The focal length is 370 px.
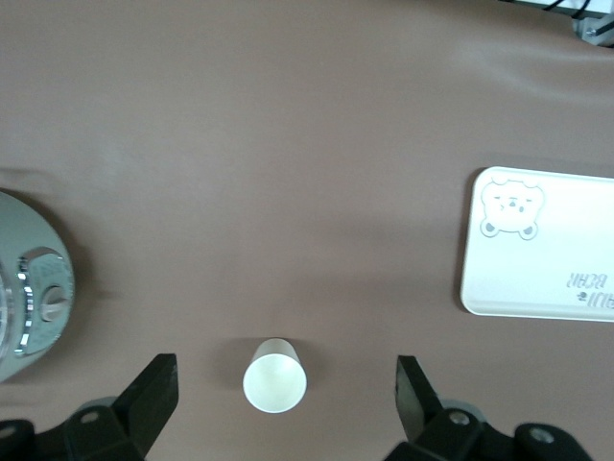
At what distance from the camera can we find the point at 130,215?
505mm

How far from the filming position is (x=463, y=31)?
1.733 ft

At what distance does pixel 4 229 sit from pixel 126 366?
9.42 inches

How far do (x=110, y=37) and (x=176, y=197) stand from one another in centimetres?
22.2

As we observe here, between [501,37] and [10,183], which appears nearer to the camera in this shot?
[10,183]

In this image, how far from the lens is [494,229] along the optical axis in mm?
556

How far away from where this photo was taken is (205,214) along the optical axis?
515 millimetres

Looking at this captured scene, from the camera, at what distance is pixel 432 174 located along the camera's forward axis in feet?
1.778

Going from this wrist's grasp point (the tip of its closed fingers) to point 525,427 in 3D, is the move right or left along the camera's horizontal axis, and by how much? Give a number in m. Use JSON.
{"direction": "right", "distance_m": 0.071}

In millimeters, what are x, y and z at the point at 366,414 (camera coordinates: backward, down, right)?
(-565, 274, 85)

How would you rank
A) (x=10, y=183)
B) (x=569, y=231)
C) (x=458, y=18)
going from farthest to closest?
1. (x=569, y=231)
2. (x=458, y=18)
3. (x=10, y=183)

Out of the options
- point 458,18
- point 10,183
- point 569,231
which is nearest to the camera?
point 10,183

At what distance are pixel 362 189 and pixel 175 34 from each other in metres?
0.327

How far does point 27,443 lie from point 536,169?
63.9 centimetres

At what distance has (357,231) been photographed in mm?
539

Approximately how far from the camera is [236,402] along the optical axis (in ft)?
1.781

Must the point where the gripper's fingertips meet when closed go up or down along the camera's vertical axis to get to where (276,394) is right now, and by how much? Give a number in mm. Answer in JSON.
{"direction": "down", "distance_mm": 135}

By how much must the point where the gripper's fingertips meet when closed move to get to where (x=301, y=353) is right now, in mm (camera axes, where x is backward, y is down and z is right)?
(-382, 113, -2)

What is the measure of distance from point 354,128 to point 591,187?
0.380 meters

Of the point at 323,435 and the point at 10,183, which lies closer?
the point at 10,183

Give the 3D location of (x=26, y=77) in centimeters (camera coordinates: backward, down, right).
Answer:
(-47.6, -20.3, -36.6)

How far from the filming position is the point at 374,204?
53.7 cm

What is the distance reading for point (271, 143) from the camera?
1.690 feet

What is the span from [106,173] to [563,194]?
66.4 centimetres

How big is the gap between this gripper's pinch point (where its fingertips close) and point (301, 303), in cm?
37.7

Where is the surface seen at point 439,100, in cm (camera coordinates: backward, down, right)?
(-53.4, -19.4, 18.7)
